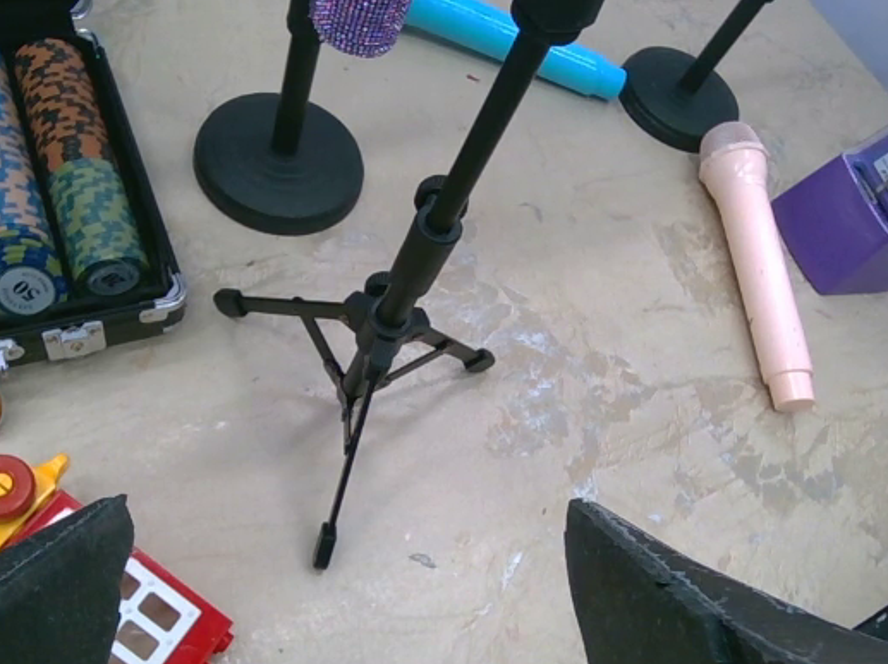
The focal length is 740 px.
Looking down the gripper's axis, how far ahead of the tips is the black tripod @ (383, 332), in inches? Just the number.
6.4
Looking down the gripper's axis, how far ahead of the tips is the glittery purple microphone @ (352, 14), in inches? Just the number.
8.5
Hey, is the hand aimed at the black tripod @ (383, 332) to within about 2 in?
No
